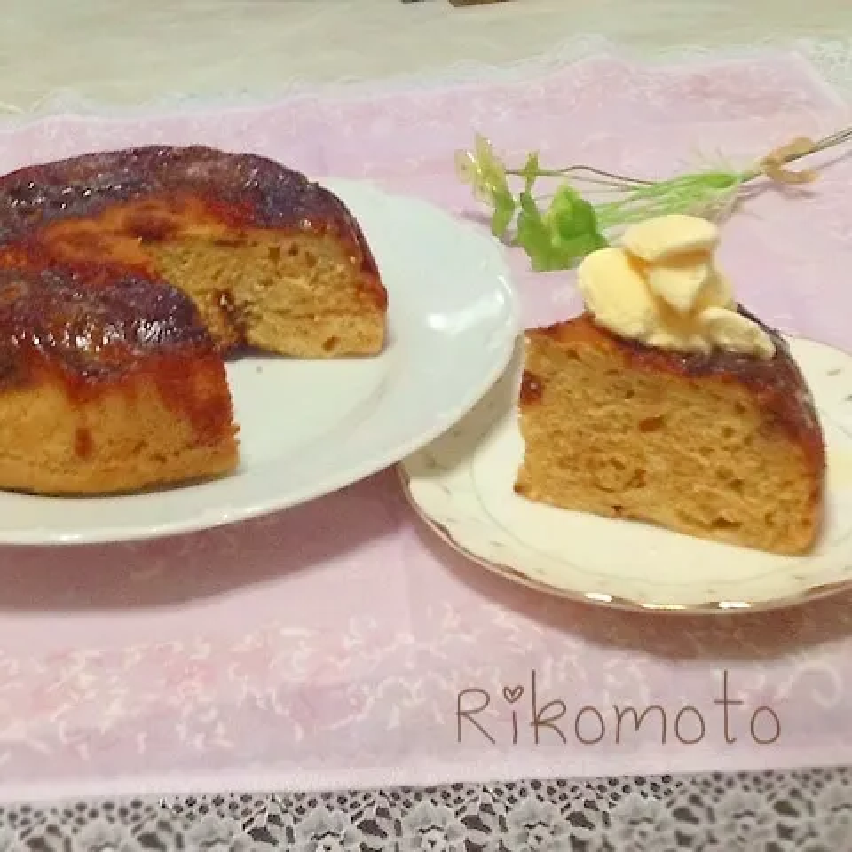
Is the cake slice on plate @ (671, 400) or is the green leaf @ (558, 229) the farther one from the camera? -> the green leaf
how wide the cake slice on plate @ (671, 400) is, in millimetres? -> approximately 74 millimetres
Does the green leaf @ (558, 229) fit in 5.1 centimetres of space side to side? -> yep
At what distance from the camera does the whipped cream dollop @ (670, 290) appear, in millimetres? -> approximately 486 millimetres
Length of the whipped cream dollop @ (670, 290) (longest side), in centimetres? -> approximately 5.3 centimetres
